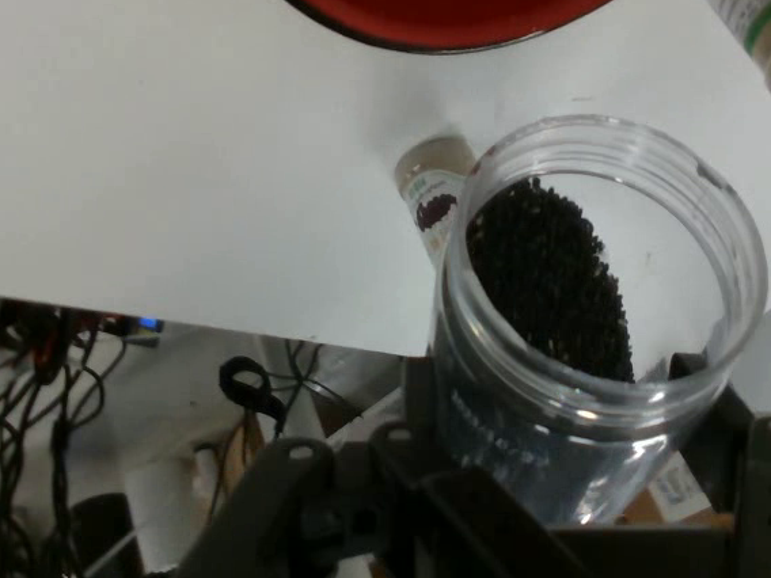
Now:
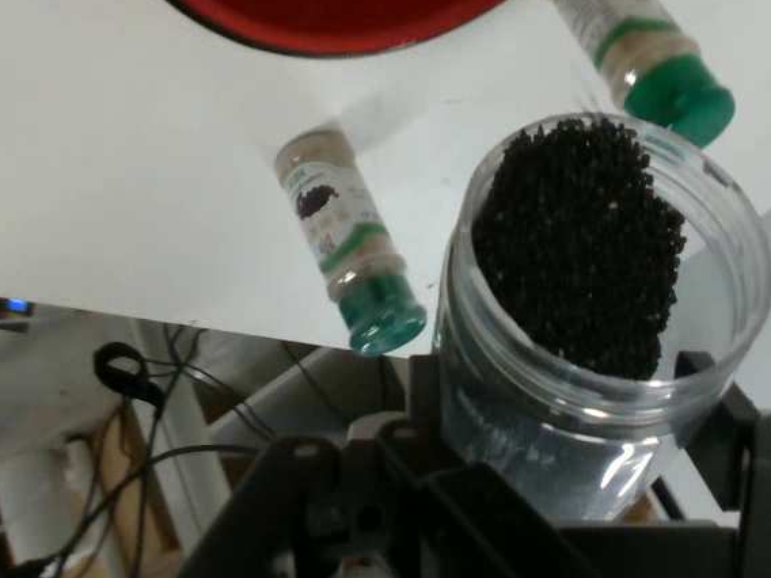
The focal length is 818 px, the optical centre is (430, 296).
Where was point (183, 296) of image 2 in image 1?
[304, 310]
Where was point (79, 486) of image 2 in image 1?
[205, 493]
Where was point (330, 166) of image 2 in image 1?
[451, 174]
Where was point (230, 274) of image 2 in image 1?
[349, 287]
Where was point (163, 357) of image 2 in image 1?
[285, 371]
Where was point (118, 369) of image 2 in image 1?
[242, 383]
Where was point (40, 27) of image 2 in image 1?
[161, 38]
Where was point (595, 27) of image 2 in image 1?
[745, 5]
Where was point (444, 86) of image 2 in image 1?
[571, 82]
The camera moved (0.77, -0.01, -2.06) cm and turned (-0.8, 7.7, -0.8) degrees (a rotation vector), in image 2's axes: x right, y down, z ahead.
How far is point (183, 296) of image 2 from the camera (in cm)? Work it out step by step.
In image 1: (304, 310)
Lens distortion: small
Corrected for the turn = (304, 310) rotated by (0.8, -7.7, 0.8) degrees = (188, 296)
Parallax in x = 188 - 183 = 5 px, too small to triangulate
Estimated depth ≈ 45.5 cm
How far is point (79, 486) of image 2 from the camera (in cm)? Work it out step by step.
In image 1: (205, 493)
Lens distortion: small
Corrected for the turn = (205, 493) rotated by (0.8, -7.7, 0.8) degrees = (80, 486)
Parallax in x = 80 - 79 = 1 px, too small to triangulate
Estimated depth ≈ 174.7 cm
